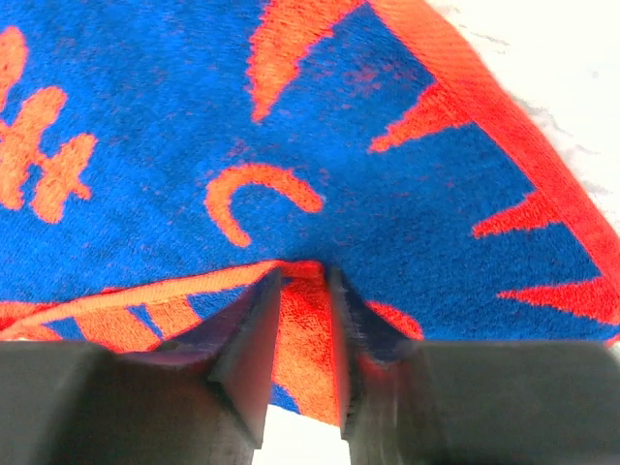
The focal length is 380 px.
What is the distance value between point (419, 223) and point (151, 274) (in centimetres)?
11.3

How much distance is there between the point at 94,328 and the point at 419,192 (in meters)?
0.17

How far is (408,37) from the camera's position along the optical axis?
0.316ft

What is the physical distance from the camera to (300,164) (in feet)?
0.40

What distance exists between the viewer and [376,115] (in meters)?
0.11

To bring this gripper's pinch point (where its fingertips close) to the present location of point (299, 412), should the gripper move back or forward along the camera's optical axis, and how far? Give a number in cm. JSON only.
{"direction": "forward", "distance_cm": 4.8}

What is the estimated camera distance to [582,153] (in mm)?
110

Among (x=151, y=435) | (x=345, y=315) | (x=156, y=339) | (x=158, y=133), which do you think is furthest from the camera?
(x=156, y=339)

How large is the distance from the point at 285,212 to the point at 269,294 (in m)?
0.03

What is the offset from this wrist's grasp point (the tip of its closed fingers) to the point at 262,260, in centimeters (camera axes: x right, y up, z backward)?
(-1.6, 0.7, 0.0)

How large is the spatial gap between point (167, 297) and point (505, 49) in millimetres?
154

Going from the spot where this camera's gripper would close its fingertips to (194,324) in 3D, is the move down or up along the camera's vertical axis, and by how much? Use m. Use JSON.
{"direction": "down", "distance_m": 0.024}

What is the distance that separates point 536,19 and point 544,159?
0.04 meters

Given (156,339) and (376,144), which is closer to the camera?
(376,144)

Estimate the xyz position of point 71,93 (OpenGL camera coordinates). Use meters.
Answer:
(-0.079, 0.044, -0.120)

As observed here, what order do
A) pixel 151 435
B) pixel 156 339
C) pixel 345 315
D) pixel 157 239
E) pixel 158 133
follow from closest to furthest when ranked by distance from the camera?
pixel 151 435, pixel 345 315, pixel 158 133, pixel 157 239, pixel 156 339

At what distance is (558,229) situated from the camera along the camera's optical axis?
0.407 ft

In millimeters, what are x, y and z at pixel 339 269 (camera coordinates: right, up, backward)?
(8, -14, -140)

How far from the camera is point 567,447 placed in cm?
2.8

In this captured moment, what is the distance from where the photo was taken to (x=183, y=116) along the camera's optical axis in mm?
119

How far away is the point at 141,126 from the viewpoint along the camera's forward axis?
0.12m

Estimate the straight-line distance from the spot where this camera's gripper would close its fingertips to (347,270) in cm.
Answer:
1.7

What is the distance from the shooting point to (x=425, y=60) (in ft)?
0.32

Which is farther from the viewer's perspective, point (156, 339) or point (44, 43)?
point (156, 339)

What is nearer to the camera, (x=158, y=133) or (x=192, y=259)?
(x=158, y=133)

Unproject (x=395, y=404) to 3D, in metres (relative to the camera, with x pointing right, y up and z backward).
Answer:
(0.008, -0.017, -0.037)
